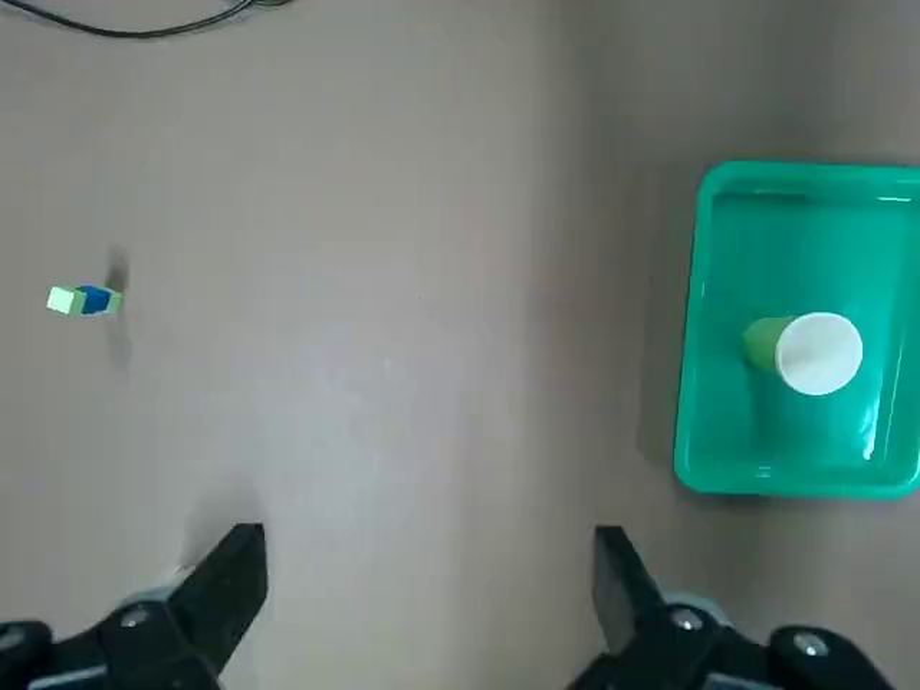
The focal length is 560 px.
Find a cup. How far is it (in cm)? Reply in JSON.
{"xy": [812, 350], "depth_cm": 48.8}
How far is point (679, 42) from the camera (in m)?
0.54
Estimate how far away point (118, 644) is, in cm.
8.9
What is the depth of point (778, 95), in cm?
54.9
